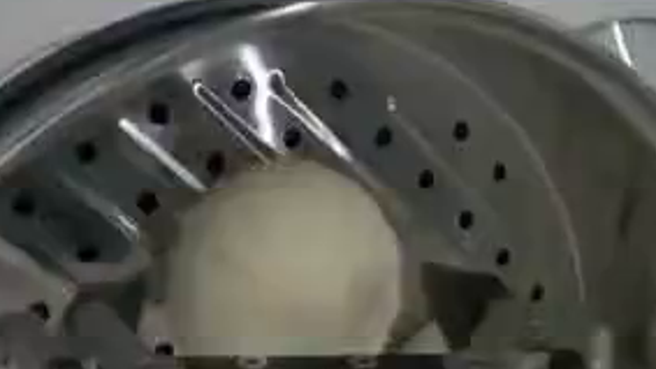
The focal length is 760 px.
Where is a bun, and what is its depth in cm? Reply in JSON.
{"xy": [283, 270], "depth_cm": 20.4}
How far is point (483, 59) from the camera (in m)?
0.255
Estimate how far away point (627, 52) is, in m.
0.499
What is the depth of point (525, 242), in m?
0.294
